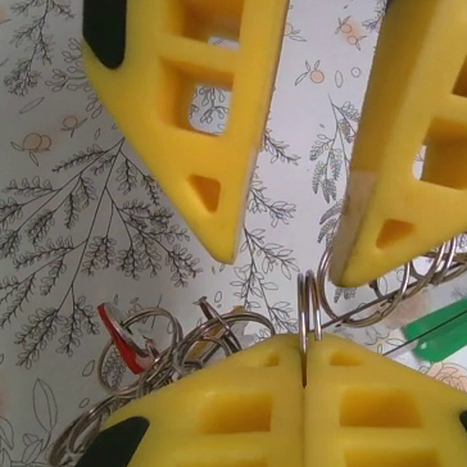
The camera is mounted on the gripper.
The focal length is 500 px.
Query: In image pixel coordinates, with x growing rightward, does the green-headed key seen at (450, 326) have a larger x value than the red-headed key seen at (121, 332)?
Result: yes
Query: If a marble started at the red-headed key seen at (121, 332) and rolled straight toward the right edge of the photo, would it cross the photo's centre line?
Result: yes
